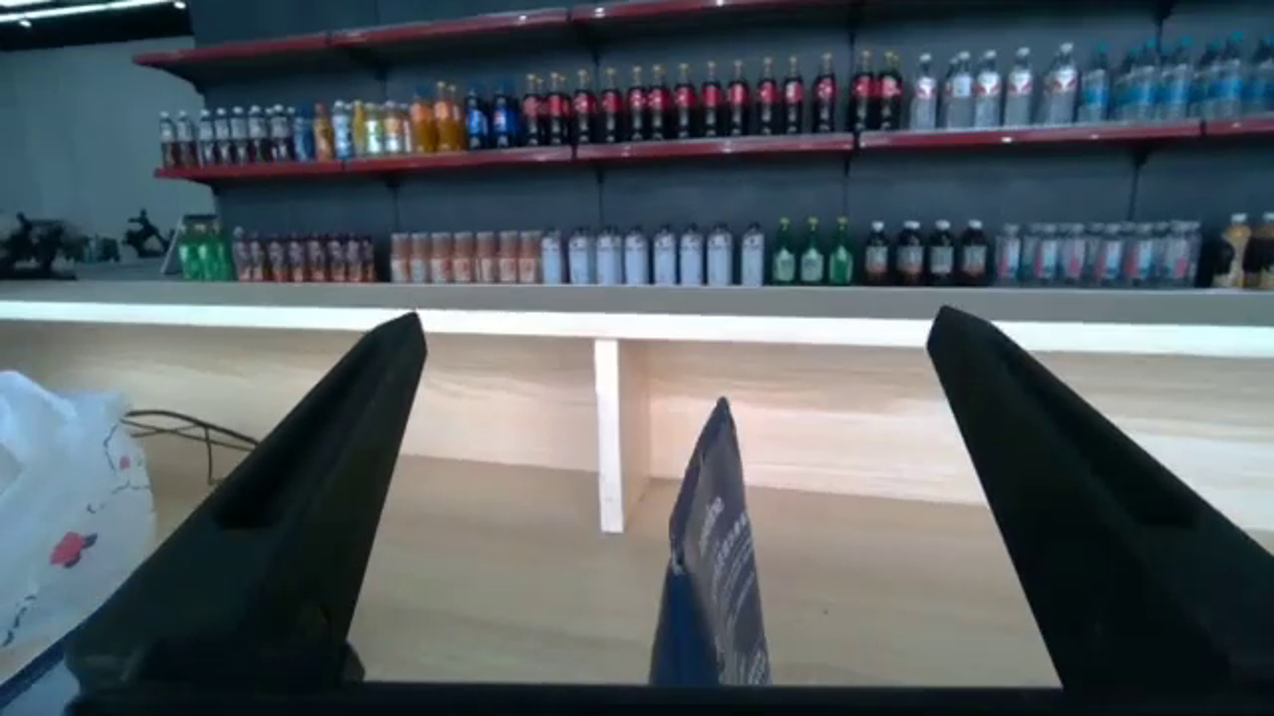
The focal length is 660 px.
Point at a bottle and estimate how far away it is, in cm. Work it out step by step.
Location: (988, 82)
Edges: (988, 50), (988, 126)
Apparent span = 126 - 50 = 76 px
Real span ~ 18.4 cm
Depth = focal length * real span / apparent span = 660 * 18.4 / 76 = 159.8 cm
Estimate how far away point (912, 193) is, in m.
1.74
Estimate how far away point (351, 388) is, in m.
0.10
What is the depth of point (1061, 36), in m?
1.57
